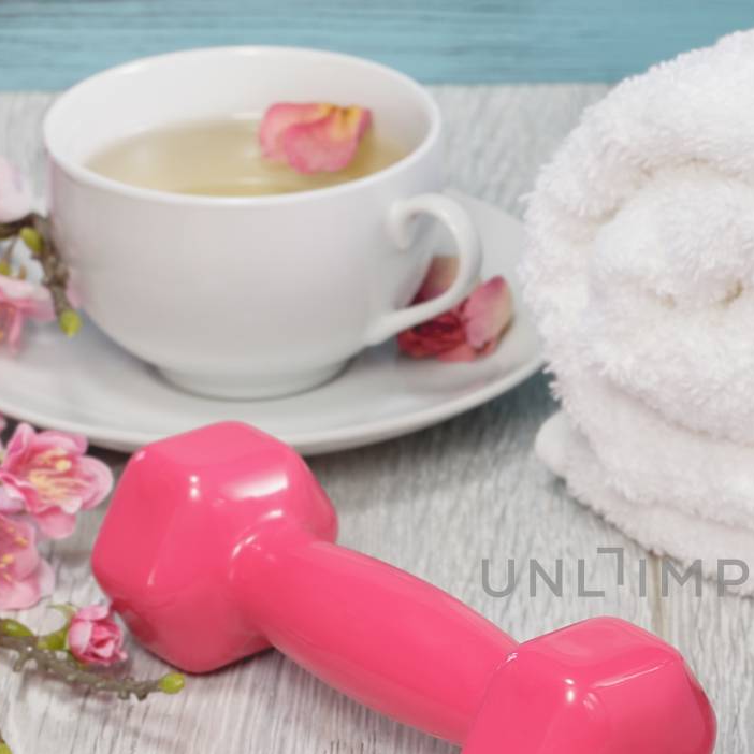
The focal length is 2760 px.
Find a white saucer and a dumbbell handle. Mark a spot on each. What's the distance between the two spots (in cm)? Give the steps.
White saucer: pixel (298, 418), depth ~ 70.5 cm
Dumbbell handle: pixel (370, 629), depth ~ 59.5 cm
Gap in the image plane ~ 6.1 cm
Depth gap = 70.5 - 59.5 = 11.0 cm
Straight-line distance = sqrt(gap in the image plane**2 + depth gap**2) = sqrt(6.1**2 + 11.0**2) = 12.6 cm
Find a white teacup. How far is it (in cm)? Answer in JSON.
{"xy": [251, 248], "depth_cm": 67.0}
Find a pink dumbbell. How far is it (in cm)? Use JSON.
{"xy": [407, 650], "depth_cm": 58.8}
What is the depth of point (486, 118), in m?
0.918
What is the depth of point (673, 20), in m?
0.943
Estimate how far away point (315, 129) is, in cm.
71.7
